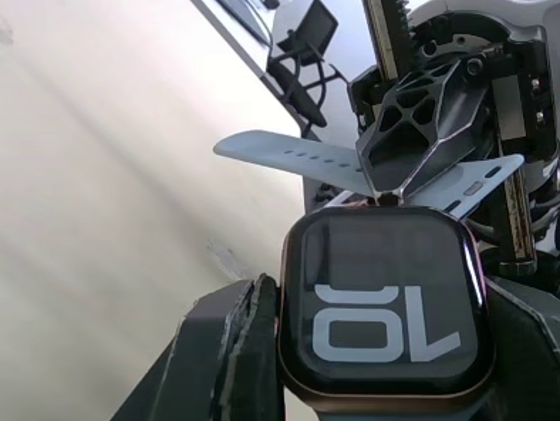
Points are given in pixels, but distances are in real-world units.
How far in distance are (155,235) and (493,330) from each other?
15.3cm

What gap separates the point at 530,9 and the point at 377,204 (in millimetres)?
87

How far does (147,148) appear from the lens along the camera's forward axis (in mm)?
259

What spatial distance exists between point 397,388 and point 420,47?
0.118 meters

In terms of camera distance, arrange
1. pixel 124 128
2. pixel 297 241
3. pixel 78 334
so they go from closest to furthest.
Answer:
1. pixel 297 241
2. pixel 78 334
3. pixel 124 128

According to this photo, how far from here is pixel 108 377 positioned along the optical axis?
14.9cm

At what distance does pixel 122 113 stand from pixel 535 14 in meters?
0.179

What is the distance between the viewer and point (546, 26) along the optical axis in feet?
0.516

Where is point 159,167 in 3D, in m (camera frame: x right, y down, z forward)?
(-0.053, -0.019, 0.257)

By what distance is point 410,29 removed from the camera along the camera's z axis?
163 mm

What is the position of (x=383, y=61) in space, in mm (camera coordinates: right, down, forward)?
(29, -42, 160)

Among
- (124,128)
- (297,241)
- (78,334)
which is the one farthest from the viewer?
(124,128)

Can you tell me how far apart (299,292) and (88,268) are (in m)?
0.102

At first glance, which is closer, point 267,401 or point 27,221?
point 267,401

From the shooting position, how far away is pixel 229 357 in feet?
0.238

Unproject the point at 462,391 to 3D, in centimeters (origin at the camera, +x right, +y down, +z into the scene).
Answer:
(2.6, 2.6, 7.7)

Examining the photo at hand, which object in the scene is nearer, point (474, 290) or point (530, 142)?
point (474, 290)

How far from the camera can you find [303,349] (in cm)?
8.4

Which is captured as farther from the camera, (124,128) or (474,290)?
(124,128)

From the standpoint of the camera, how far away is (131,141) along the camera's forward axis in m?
0.252

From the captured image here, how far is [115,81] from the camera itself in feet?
0.929

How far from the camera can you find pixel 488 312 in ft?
0.288

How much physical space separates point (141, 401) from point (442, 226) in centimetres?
6.1
